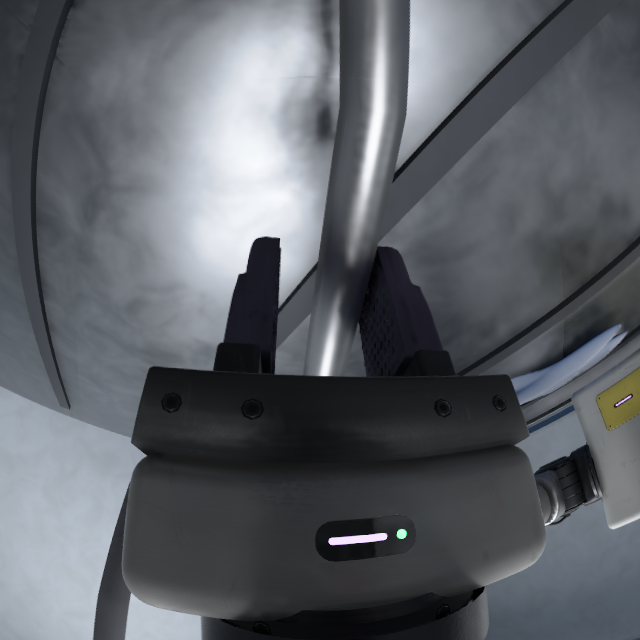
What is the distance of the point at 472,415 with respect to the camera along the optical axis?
6.6cm

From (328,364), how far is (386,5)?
0.140 m

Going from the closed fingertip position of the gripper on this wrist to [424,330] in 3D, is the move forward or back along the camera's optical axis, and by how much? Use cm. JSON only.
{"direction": "back", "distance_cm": 3.9}

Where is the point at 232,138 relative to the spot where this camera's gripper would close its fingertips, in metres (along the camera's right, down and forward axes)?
(-0.055, -0.093, 0.033)

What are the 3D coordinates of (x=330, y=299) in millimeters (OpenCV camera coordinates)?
(4, -8, 120)

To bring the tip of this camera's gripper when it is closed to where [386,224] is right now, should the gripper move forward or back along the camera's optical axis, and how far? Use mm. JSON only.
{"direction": "forward", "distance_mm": 79}

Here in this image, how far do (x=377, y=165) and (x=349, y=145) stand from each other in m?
0.010

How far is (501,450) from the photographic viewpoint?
0.202ft

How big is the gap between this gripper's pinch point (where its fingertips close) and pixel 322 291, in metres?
0.012

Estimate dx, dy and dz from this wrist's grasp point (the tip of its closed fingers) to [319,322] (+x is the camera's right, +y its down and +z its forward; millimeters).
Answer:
(-1, 19, 0)

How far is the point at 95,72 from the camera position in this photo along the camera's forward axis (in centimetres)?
11.1

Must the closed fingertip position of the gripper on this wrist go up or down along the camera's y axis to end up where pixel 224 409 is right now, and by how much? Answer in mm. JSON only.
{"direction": "down", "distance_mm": 37}

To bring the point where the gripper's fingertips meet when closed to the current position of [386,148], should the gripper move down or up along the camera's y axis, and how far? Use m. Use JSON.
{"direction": "up", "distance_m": 0.033}

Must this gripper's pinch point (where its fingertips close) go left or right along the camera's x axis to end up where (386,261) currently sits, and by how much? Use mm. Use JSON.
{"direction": "right", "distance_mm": 23}

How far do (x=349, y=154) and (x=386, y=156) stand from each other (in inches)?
0.45

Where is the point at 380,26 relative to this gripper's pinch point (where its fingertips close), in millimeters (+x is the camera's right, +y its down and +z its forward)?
(15, -62, -73)

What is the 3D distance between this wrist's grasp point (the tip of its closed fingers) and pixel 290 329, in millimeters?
171

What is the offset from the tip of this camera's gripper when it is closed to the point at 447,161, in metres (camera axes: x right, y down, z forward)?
(0.081, -0.084, 0.040)

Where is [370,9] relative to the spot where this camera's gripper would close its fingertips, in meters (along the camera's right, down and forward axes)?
(0.013, -0.066, -0.077)

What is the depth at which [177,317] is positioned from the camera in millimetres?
288
